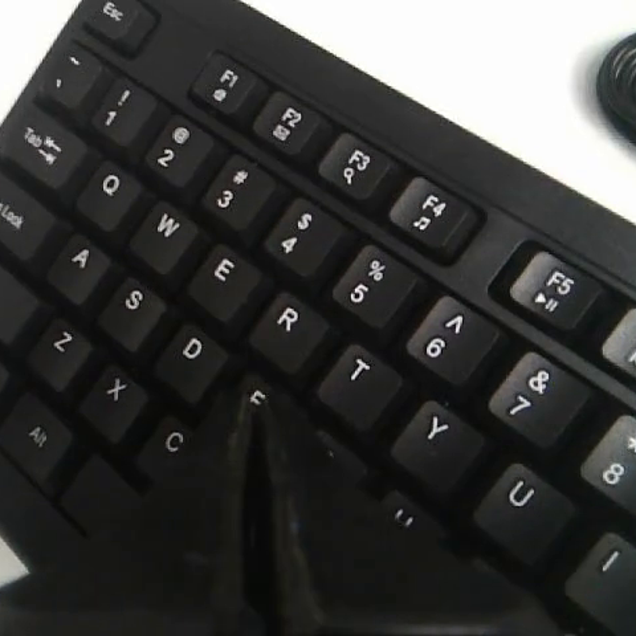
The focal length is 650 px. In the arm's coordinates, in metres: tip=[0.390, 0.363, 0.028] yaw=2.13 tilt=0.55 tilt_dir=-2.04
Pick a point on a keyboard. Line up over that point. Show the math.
Keyboard: at (204, 211)
Spot straight below the gripper: (282, 457)
Offset right in the image ≈ -0.021 m
Offset up in the image ≈ 0.055 m
Image right, in the arm's axes = (cos(yaw), sin(yaw)) = (cos(2.13), sin(2.13)) = (-0.531, 0.848)
Image up, in the arm's axes = (-sin(yaw), cos(yaw)) = (-0.848, -0.531)
Move = offset right × image right + offset up × image up = -0.021 × (-0.531, 0.848) + 0.055 × (-0.848, -0.531) = (-0.035, -0.047) m
Target = tip + move = (0.390, 0.363) + (-0.035, -0.047) = (0.355, 0.316) m
Distance to move = √((-0.035)² + (-0.047)²) = 0.059 m
Lined up already (within 0.02 m)? 0.059 ≥ 0.02, so no
